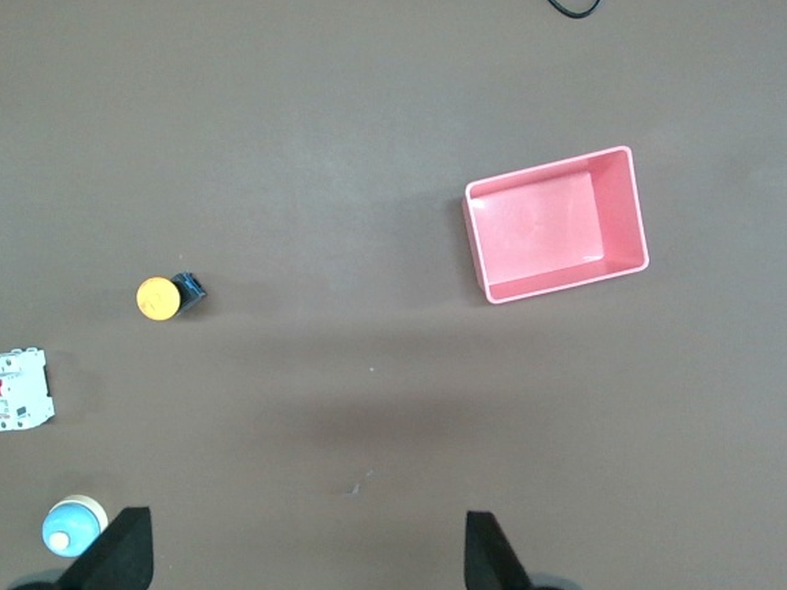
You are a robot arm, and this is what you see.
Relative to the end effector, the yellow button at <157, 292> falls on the left.
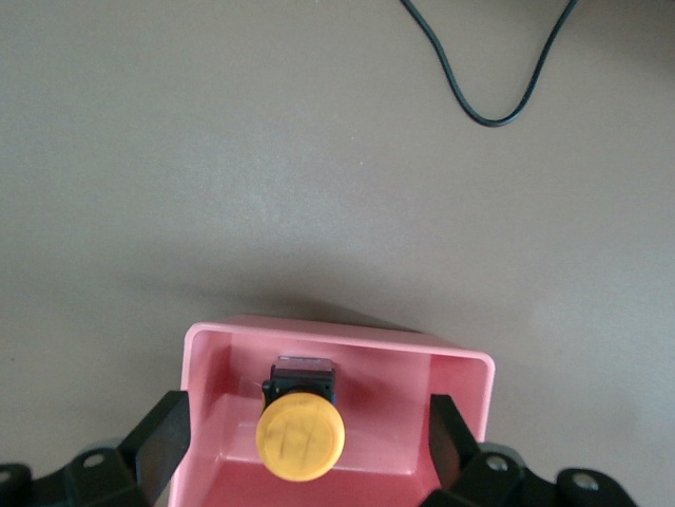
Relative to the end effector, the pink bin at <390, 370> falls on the right.
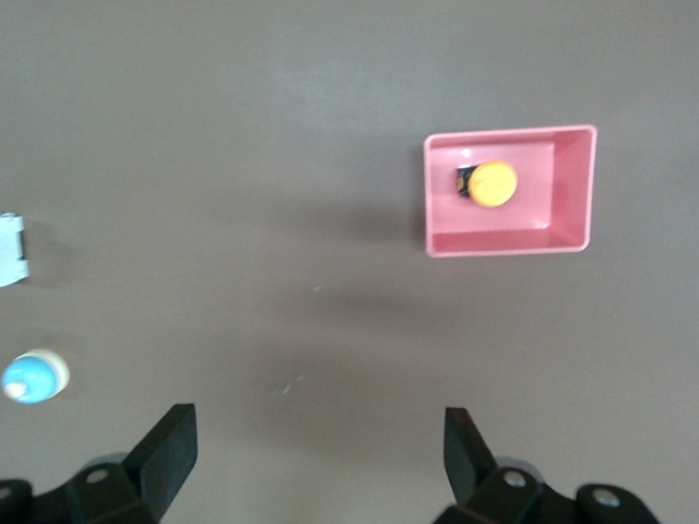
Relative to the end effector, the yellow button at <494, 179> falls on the right.
